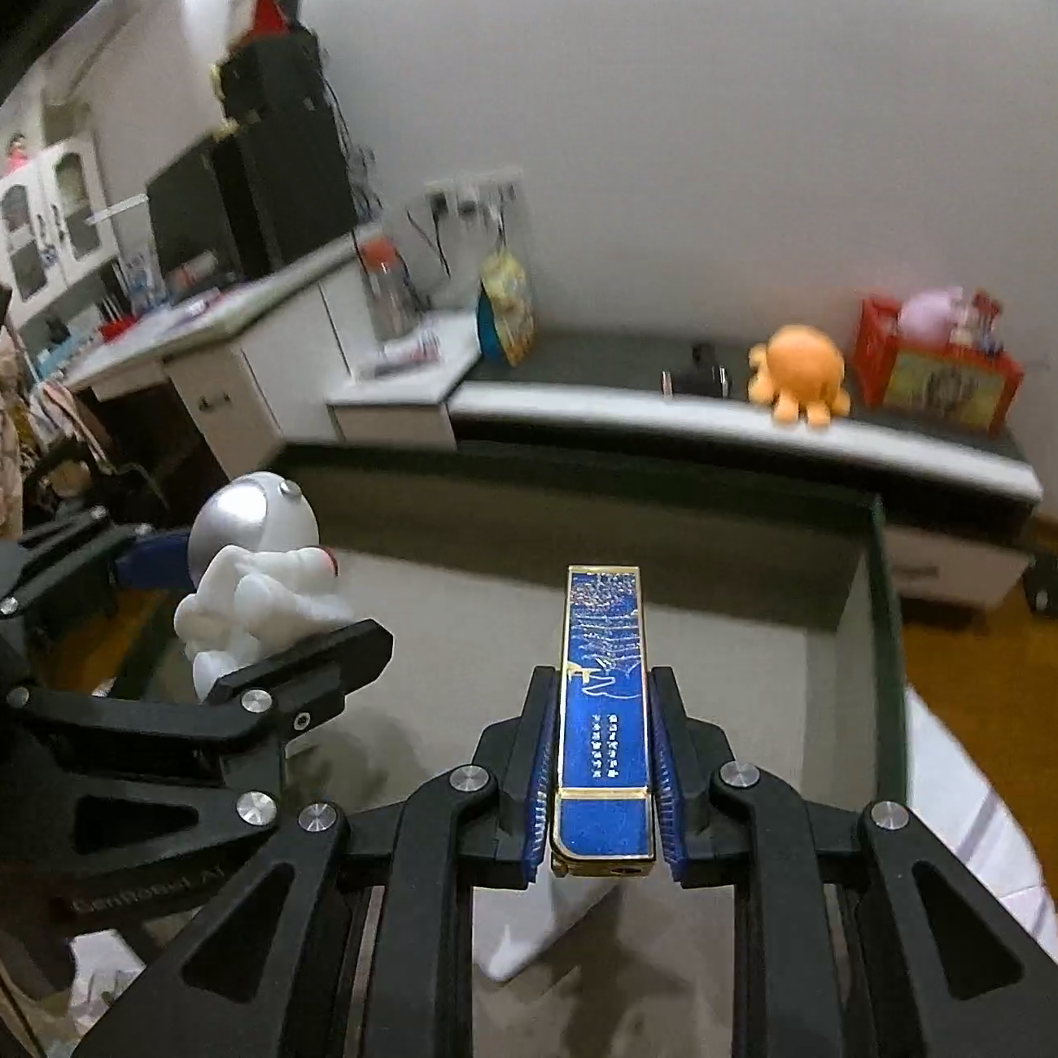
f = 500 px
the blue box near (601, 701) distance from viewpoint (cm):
10
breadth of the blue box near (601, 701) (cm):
2
